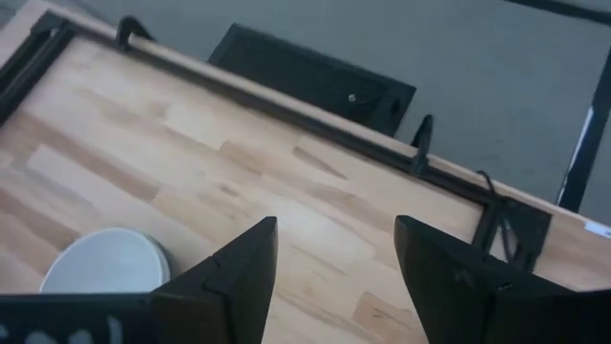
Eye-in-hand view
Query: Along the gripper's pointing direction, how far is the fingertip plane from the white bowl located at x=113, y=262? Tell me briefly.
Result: 9.1 inches.
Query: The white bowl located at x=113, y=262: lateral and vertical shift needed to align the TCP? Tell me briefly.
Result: Slide 10.2 inches to the left and 7.4 inches down.
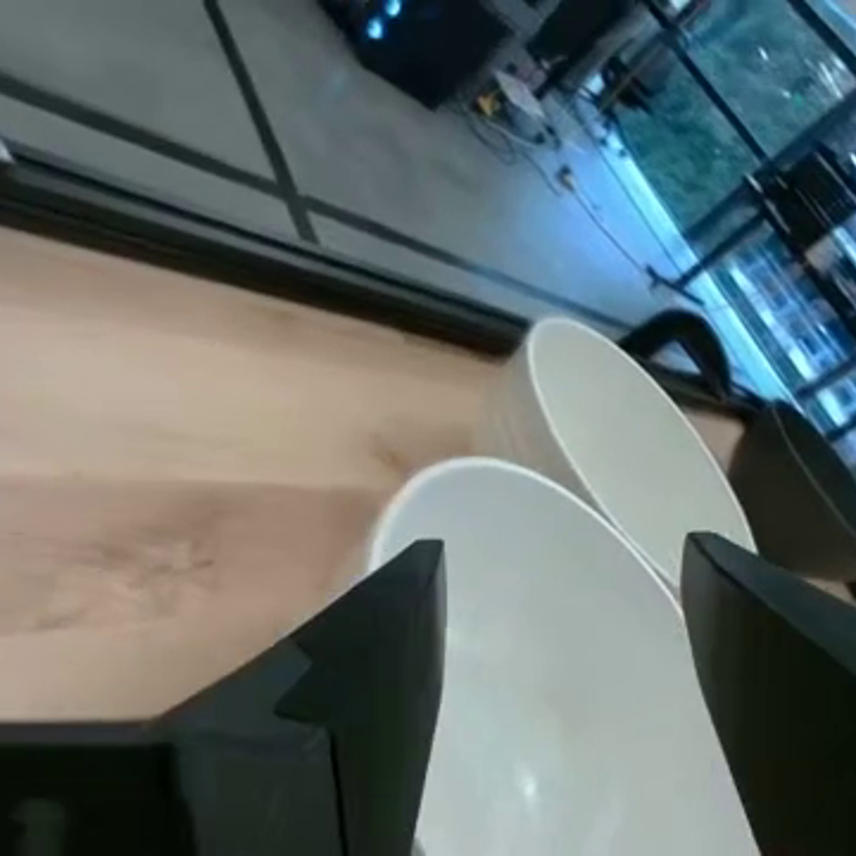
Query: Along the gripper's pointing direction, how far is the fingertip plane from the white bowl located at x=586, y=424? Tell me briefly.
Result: 10.4 inches.
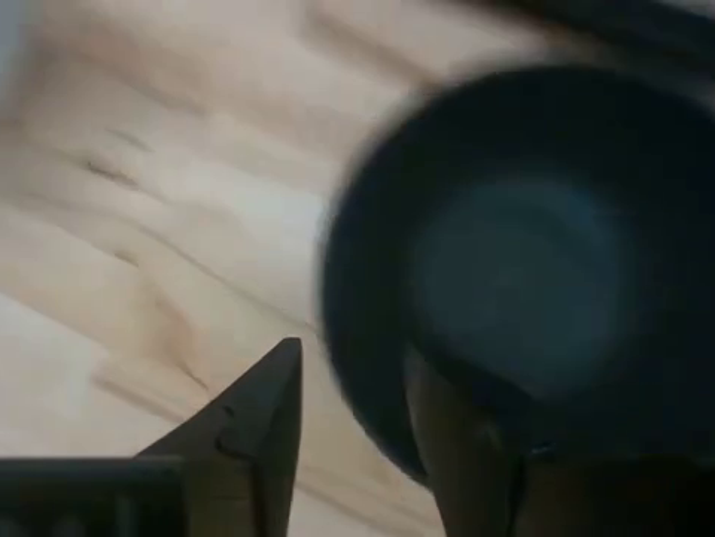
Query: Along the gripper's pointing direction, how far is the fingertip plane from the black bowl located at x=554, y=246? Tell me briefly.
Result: 3.9 inches.
